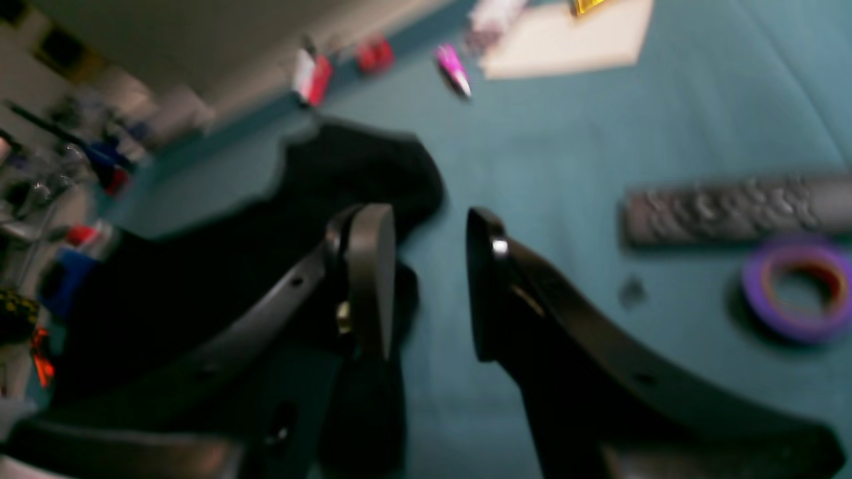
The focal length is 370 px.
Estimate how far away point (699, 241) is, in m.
0.213
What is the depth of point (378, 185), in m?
0.340
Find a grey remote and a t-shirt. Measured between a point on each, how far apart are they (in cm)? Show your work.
Grey remote: pixel (732, 207), depth ≈ 20.5 cm
T-shirt: pixel (200, 266), depth ≈ 43.9 cm
Difference across the image ≈ 44.8 cm
Depth difference = 43.9 - 20.5 = 23.4 cm
Straight-line distance = sqrt(difference across the image^2 + depth difference^2) = sqrt(44.8^2 + 23.4^2) = 50.5 cm
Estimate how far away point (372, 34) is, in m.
0.474
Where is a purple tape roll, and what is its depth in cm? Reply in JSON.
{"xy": [798, 290], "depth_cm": 18.6}
